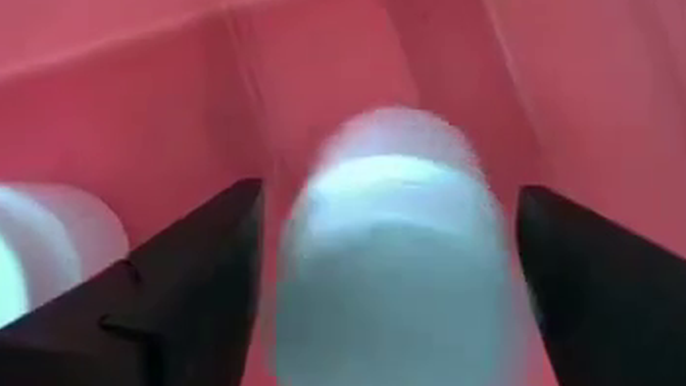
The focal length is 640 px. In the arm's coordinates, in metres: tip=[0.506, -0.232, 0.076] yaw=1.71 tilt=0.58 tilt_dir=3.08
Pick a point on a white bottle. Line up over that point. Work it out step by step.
White bottle: pixel (398, 308)
Going straight down, the gripper lands at: (402, 218)
Offset right in the picture ≈ -0.005 m
Offset up in the picture ≈ -0.013 m
Picture right, in the arm's axes = (cos(yaw), sin(yaw)) = (cos(1.71), sin(1.71)) = (-0.139, 0.990)
Picture up, in the arm's axes = (-sin(yaw), cos(yaw)) = (-0.990, -0.139)
Move = offset right × picture right + offset up × picture up = -0.005 × (-0.139, 0.990) + (-0.013) × (-0.990, -0.139) = (0.014, -0.003) m
New position = tip + move = (0.506, -0.232) + (0.014, -0.003) = (0.520, -0.235) m
Length of the move = √(0.014² + (-0.003)²) = 0.014 m
Lined up before the move (within 0.02 m)? 0.014 < 0.02, so yes
